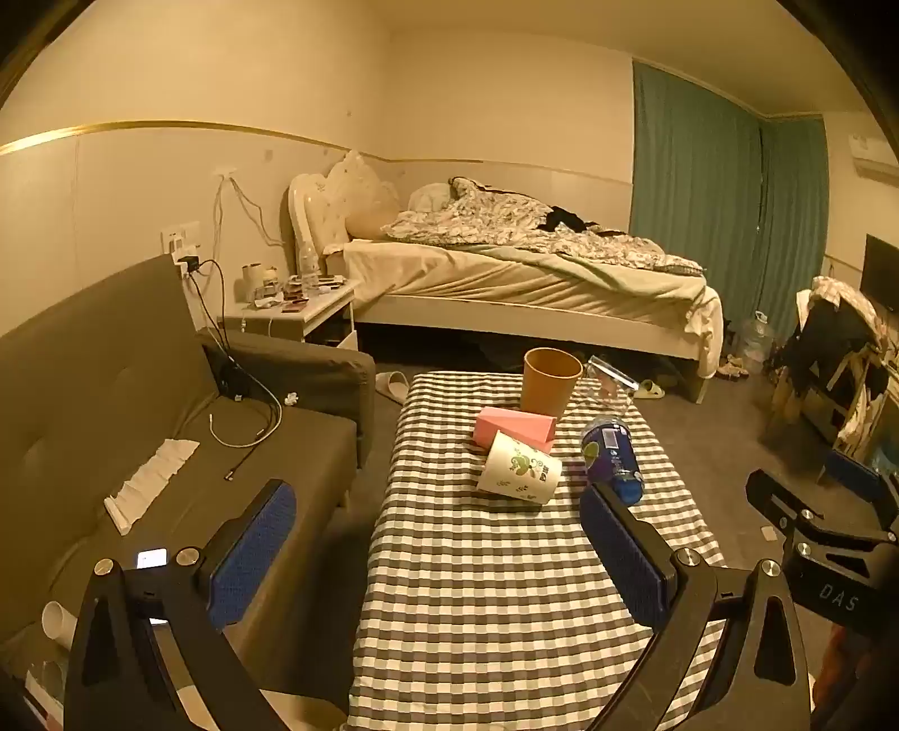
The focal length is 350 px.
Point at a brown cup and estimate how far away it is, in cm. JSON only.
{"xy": [541, 394], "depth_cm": 47.7}
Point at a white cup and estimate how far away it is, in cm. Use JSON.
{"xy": [516, 470], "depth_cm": 34.4}
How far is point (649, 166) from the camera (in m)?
2.094
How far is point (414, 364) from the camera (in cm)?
174.0
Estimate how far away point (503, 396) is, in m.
0.563
